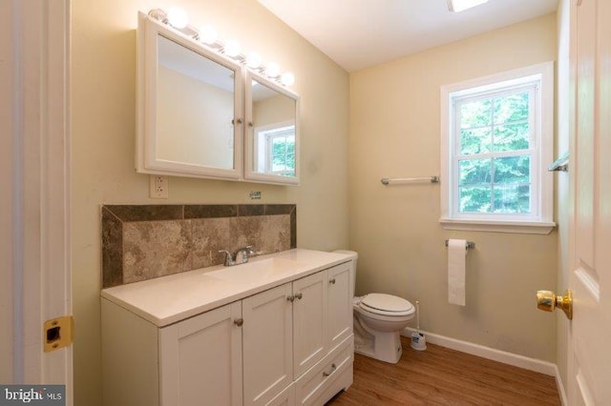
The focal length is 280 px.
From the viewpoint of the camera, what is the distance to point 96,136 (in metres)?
1.17

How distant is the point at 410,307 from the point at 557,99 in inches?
70.1

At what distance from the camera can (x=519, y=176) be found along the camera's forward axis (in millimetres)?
2152

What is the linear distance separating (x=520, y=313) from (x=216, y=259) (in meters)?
2.21

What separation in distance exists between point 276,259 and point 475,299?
165 centimetres

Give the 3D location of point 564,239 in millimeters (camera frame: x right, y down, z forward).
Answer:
(1535, 218, 1654)

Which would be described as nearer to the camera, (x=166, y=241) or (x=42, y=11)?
(x=42, y=11)

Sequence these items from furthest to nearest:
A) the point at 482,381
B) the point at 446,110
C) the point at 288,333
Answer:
the point at 446,110 > the point at 482,381 > the point at 288,333

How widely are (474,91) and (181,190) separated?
92.9 inches

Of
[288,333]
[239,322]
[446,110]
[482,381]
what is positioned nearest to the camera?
[239,322]

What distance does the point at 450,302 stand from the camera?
2230mm

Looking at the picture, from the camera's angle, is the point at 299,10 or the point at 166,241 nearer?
the point at 166,241

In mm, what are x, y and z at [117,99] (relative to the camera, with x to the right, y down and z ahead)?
(-826, -456, 1229)

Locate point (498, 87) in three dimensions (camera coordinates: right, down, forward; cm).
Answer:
(152, -91, 220)

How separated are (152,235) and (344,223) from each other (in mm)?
1848

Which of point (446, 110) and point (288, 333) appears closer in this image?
point (288, 333)

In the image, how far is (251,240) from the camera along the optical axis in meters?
1.80

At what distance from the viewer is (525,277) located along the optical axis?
2053 mm

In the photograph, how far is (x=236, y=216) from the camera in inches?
67.4

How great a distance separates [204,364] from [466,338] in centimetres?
216

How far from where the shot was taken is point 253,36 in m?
1.85

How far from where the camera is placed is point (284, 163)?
197cm

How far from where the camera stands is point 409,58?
99.2 inches
